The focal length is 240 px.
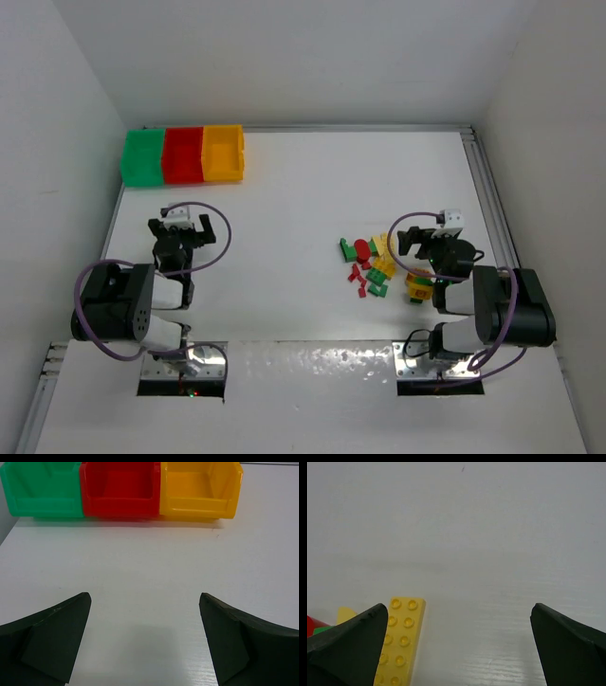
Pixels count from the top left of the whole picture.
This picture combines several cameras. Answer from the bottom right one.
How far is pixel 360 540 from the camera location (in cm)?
27.6

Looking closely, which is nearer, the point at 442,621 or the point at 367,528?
the point at 442,621

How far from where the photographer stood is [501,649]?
19.6 centimetres

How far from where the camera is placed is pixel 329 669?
84 mm

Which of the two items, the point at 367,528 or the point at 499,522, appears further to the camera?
the point at 367,528

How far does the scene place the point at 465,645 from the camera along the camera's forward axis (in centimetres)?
20.2

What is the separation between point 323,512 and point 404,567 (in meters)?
0.15

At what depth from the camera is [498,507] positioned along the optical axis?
0.876 ft

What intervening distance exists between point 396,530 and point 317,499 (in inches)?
5.52

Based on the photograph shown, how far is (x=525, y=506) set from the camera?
262 mm

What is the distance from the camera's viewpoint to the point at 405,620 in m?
0.21

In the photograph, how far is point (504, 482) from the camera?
0.932ft

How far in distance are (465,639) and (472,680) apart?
1.31 inches

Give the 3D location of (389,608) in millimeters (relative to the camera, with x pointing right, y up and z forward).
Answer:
(-61, -32, 220)

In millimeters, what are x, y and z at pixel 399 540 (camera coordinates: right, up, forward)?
(-63, 37, 267)

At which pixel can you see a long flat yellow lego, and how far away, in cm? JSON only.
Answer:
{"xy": [400, 650], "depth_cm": 20.0}

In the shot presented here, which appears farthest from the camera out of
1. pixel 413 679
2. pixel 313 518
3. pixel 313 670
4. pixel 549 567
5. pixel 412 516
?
pixel 313 518

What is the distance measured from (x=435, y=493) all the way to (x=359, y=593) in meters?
0.15
